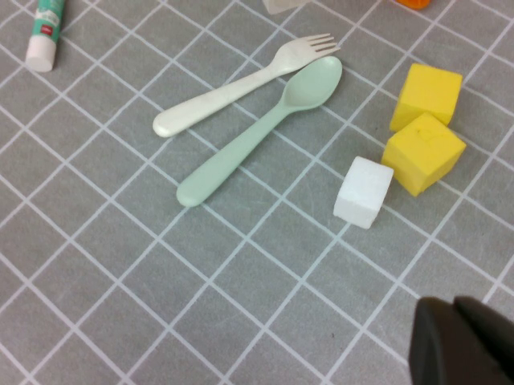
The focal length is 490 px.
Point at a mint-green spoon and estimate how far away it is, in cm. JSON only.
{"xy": [309, 88], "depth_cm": 37.6}
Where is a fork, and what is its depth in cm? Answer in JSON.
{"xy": [300, 51], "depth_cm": 38.4}
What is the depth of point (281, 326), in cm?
31.7
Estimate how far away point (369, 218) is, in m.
0.319
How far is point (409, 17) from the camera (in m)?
0.400
